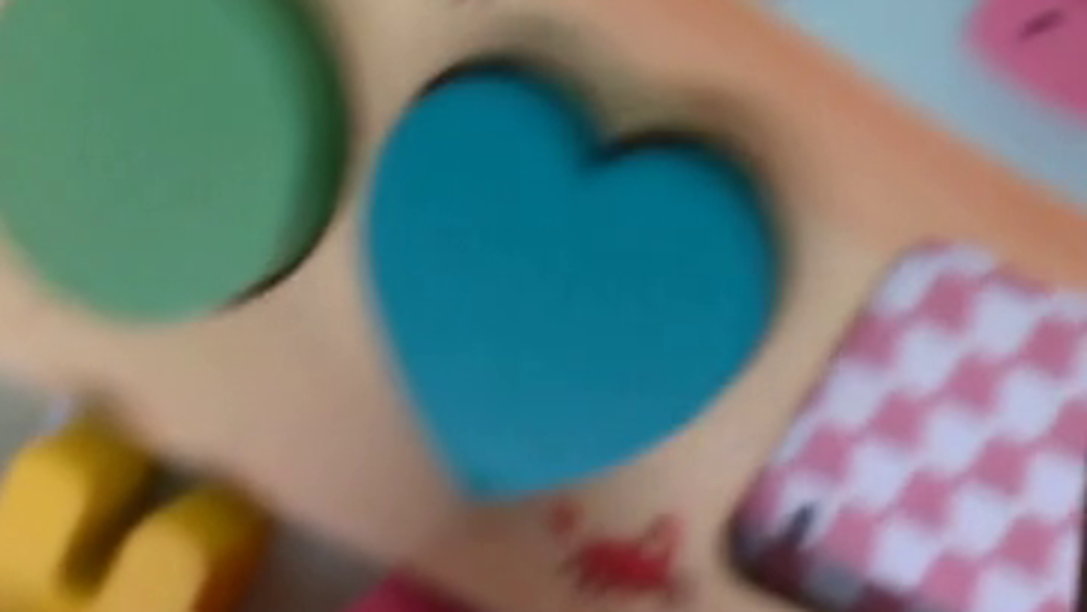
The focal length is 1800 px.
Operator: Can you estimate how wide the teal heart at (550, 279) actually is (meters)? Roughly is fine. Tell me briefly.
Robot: To fit around the teal heart at (550, 279), the fingers should spread 0.03 m.
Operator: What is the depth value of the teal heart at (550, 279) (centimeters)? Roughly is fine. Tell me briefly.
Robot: The teal heart at (550, 279) appears at a camera distance of 14 cm.
